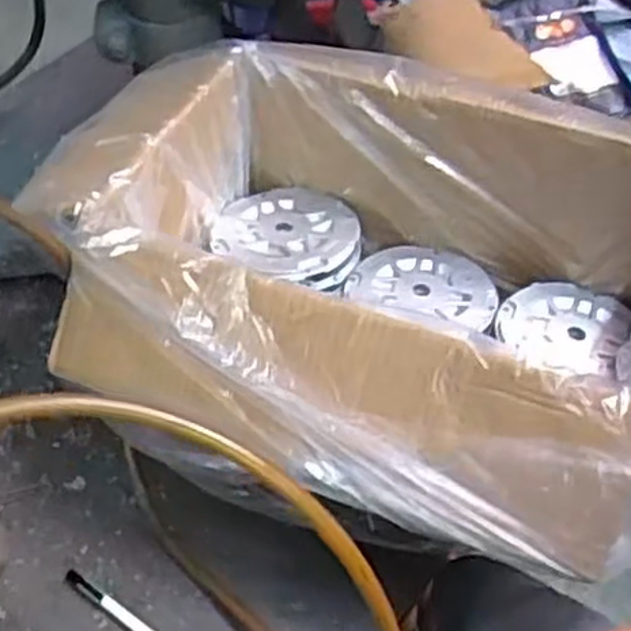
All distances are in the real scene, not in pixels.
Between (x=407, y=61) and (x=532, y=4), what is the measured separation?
1.241 ft

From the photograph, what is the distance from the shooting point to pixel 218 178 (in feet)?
2.807

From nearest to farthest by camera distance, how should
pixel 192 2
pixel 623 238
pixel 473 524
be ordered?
pixel 473 524 < pixel 623 238 < pixel 192 2

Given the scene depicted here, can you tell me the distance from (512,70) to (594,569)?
25.15 inches

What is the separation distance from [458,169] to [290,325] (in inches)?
10.11

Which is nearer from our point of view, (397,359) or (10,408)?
(10,408)

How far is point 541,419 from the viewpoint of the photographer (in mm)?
580

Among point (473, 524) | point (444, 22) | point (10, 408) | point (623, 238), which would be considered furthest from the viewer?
point (444, 22)

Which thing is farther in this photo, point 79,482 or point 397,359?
point 79,482

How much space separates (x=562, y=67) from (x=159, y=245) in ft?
2.037

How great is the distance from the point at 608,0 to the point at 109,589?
0.938 meters

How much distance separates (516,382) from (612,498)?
0.306 feet

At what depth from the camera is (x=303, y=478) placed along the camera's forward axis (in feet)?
2.027

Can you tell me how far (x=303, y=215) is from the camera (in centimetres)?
87.9

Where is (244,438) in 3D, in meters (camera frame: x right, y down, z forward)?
(-0.049, 0.085, 0.633)

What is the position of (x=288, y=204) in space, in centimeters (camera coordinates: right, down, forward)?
(-2.5, -10.5, 89.2)

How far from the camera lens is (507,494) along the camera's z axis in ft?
1.896

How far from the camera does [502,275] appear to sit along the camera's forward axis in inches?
34.18

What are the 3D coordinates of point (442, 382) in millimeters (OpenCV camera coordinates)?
(83, 44, 597)

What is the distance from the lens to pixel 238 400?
63.3 cm

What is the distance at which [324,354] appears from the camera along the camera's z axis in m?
0.627

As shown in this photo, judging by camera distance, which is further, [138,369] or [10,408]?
[138,369]

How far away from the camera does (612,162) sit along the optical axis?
2.437 feet
